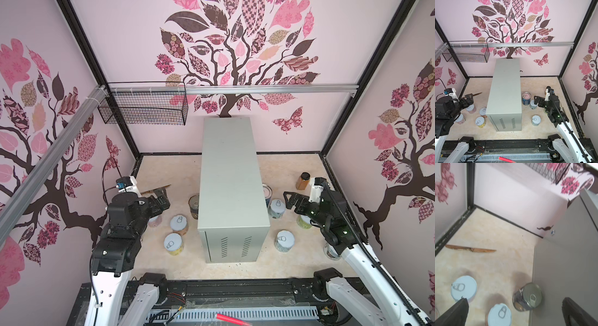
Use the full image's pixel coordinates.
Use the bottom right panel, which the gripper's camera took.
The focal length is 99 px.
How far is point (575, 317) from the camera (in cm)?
7.6
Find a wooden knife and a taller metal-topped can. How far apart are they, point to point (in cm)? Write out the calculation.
Wooden knife: at (470, 250), depth: about 45.1 cm
Taller metal-topped can: at (529, 297), depth: about 32.3 cm
Gap across the image: about 28.4 cm
Depth gap = 45.1 - 32.3 = 12.8 cm
Straight-line distance = sqrt(gap across the image^2 + depth gap^2) = sqrt(28.4^2 + 12.8^2) = 31.2 cm
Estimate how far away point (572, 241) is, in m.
0.307
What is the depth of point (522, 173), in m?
0.494
